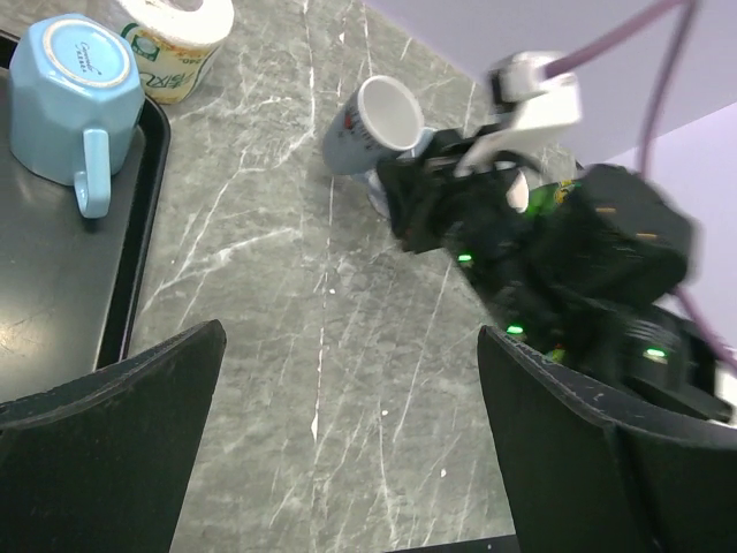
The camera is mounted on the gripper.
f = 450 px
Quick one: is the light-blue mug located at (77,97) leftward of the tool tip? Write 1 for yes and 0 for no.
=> 1
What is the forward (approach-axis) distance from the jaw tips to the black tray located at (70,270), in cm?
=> 13.8 cm
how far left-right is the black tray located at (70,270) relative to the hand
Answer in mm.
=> left 222 mm
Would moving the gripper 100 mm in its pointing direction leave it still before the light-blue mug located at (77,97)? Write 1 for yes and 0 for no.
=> 1
